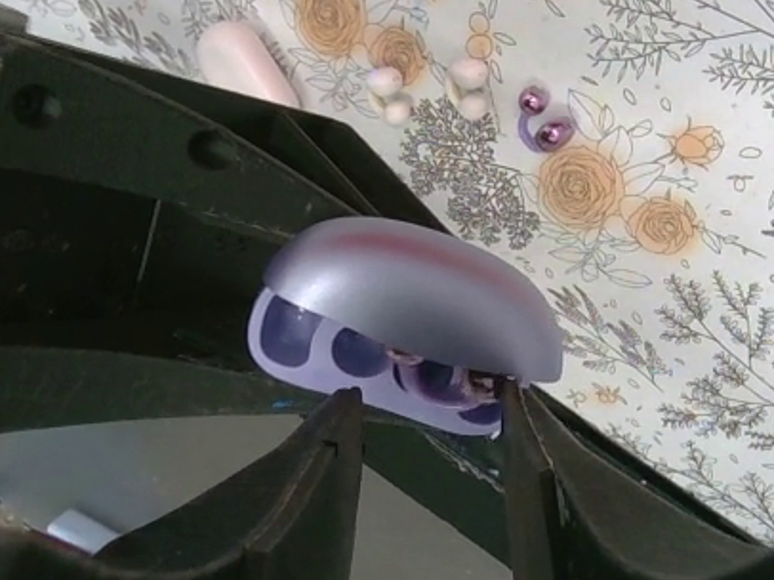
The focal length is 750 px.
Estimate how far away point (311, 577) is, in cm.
9.5
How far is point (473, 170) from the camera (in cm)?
36.5
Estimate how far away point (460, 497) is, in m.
0.465
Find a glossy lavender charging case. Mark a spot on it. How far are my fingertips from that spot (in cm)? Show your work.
Where the fingertips would meet: pixel (432, 402), depth ≈ 14.9 cm
Glossy lavender charging case: pixel (397, 311), depth ≈ 13.7 cm
Forward = object depth - fingertip depth = 13.7 - 14.9 = -1.2 cm
Right of the fingertips ≈ -0.6 cm
Down from the fingertips ≈ -1.8 cm
Distance = √(forward² + right² + down²) = √((-1.2)² + (-0.6)² + (-1.8)²) = 2.2 cm
